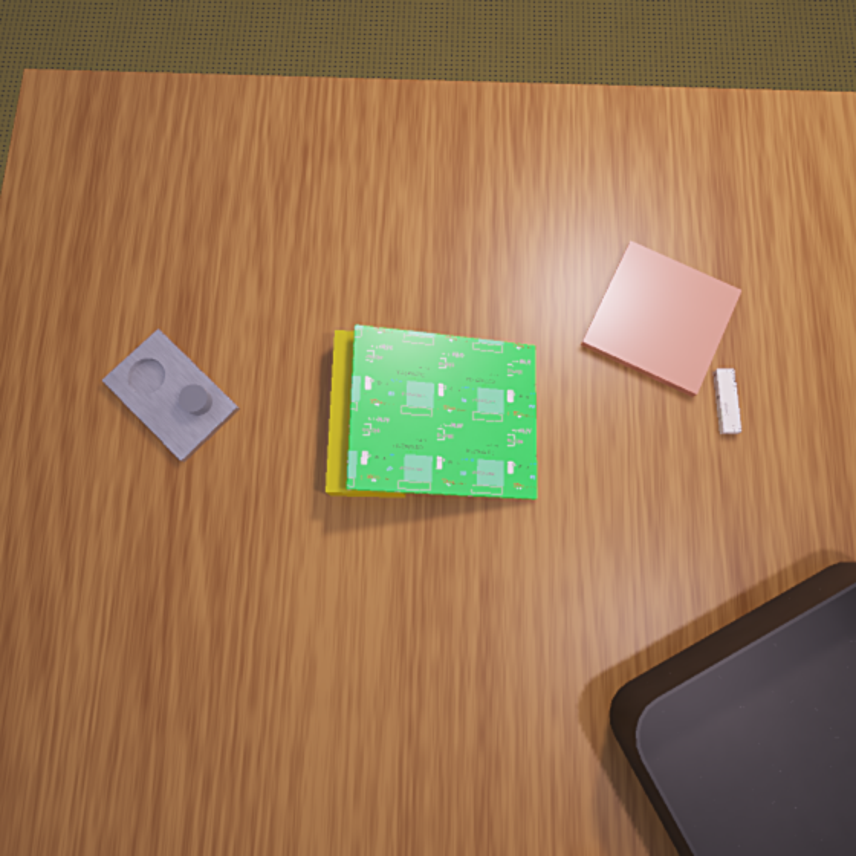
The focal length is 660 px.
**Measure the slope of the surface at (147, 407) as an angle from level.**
Around 0 deg.

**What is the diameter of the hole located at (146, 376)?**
Around 0.032 m.

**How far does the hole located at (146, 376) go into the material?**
Around 0.008 m.

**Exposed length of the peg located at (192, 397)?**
Around 0.014 m.

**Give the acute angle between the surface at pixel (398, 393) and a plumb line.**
Around 75 deg.

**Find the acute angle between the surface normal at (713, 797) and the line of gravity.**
Around 0 deg.

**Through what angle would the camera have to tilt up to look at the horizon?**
Around 78 deg.

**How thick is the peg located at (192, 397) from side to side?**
Around 0.024 m.

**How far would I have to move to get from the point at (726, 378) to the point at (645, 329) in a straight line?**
Around 0.079 m.

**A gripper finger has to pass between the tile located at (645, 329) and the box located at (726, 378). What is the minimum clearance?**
Around 0.007 m.

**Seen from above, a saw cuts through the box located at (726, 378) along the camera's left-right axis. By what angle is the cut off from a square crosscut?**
Around 1 deg.

